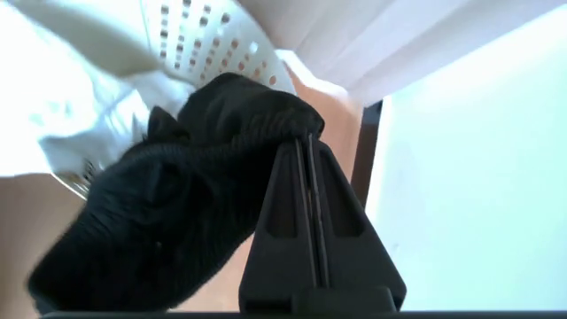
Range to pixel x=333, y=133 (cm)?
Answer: 89.9
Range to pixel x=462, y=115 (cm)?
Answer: 64.1
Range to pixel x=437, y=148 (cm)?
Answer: 67.0
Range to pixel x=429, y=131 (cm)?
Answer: 71.2
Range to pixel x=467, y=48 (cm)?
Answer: 64.0
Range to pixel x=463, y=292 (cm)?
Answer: 50.0
